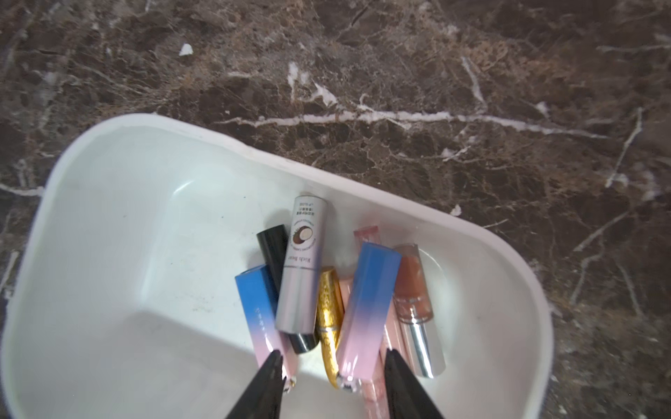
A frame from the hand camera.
- The storage box at (145, 121) should sit in the middle of the final image. Trimming is not allowed, only adding canvas: which side, right or left?
= left
- If I flick the storage box at (145, 121) sideways toward whichever left-or-right border of the image is closest, does it go left or right?
= left
